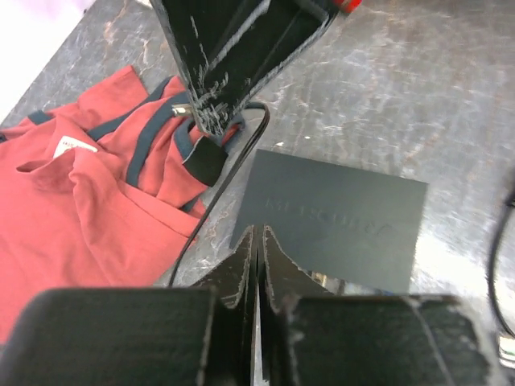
In the pointing direction, the distance still to close between the jaws and the red garment at (x=77, y=227) is 97 millimeters.
With respect to the fingers, the red garment at (x=77, y=227) is located on the left.
